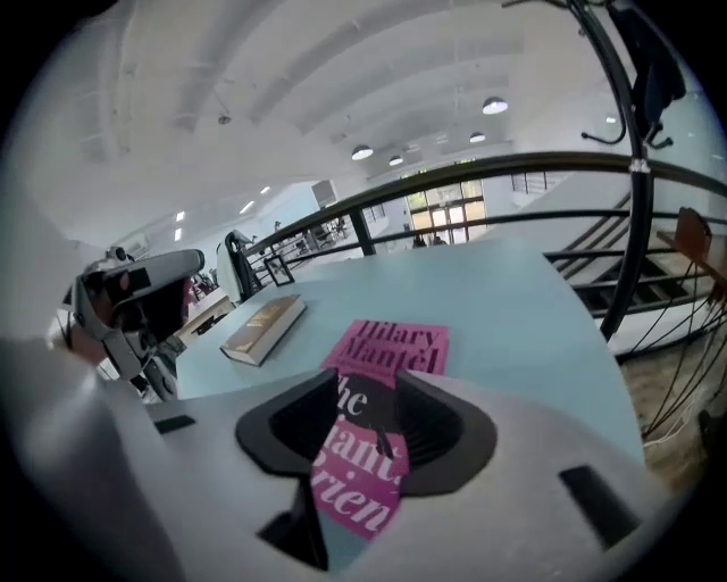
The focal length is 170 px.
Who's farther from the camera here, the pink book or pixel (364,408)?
The pink book is further.

